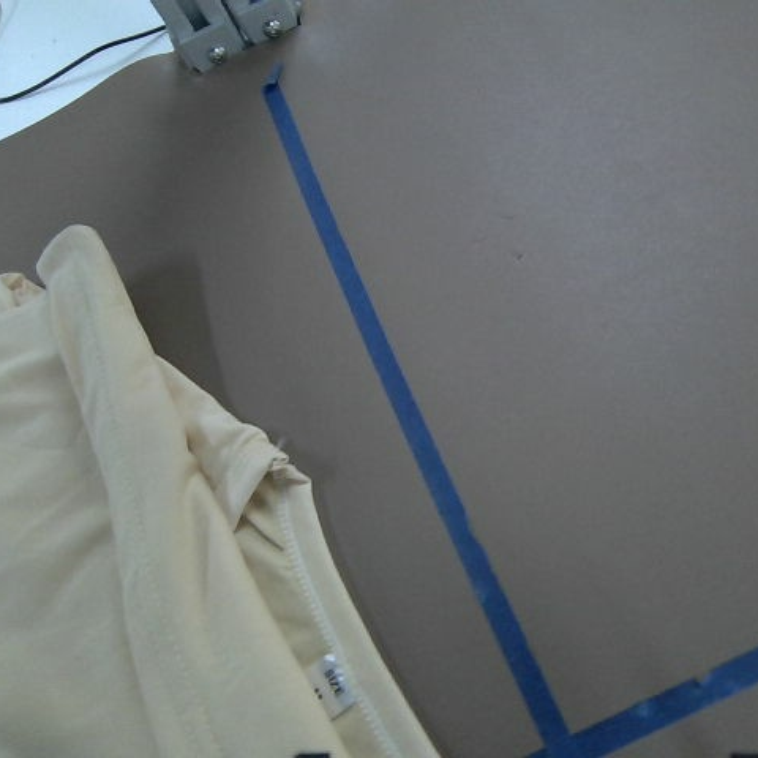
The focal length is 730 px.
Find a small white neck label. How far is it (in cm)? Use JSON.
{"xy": [327, 678], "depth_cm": 27.5}
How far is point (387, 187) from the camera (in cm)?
35.2
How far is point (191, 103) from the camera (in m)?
0.396
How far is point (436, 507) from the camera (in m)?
0.291
